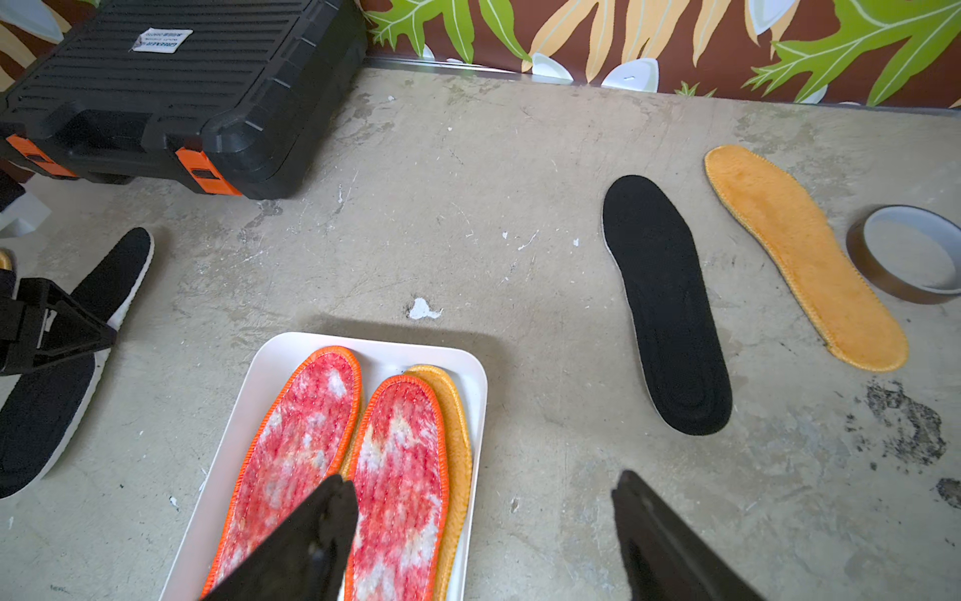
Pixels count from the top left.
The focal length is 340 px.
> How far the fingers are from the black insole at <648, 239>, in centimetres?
approx 30.0 cm
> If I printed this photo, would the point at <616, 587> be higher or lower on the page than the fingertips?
In the photo, the point at <616, 587> appears lower than the fingertips.
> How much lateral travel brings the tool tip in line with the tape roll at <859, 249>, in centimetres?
Around 33.9 cm to the right.
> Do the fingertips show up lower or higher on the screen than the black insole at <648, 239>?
In the picture, the fingertips appear lower than the black insole at <648, 239>.
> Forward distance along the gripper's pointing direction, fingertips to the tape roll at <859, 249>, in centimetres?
22.9 cm from the fingertips.
